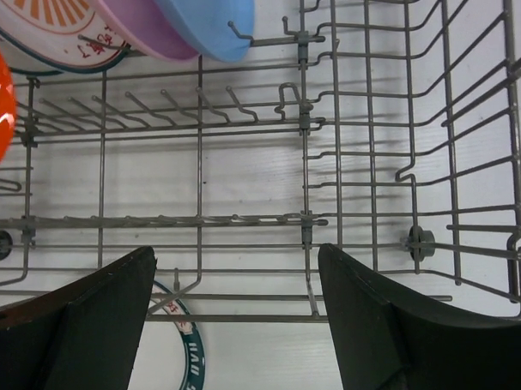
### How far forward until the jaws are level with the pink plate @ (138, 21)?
0.178 metres.

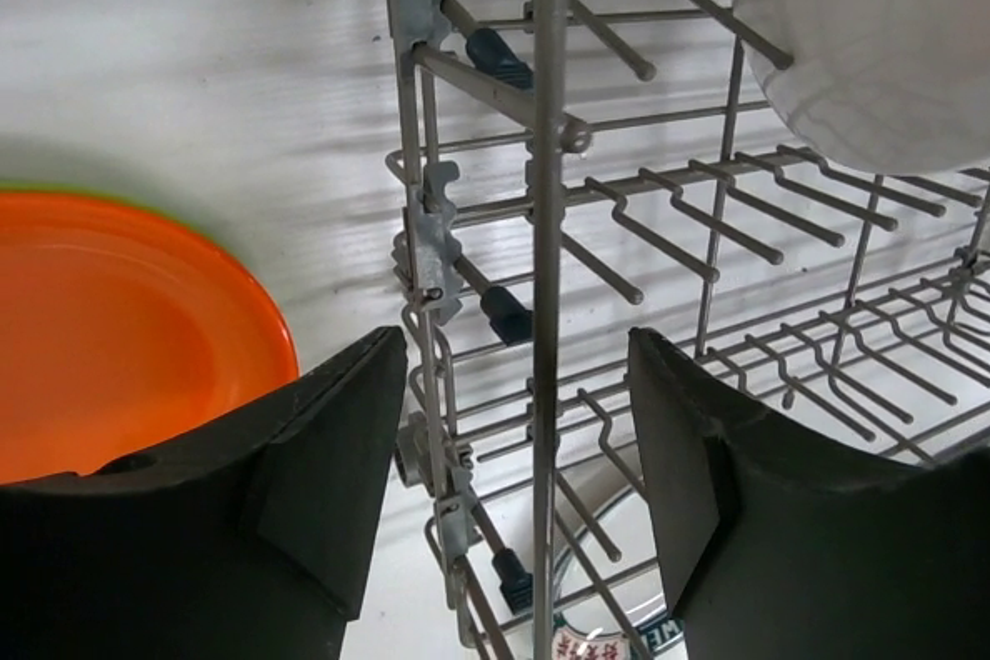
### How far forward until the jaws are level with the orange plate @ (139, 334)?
0.047 metres.

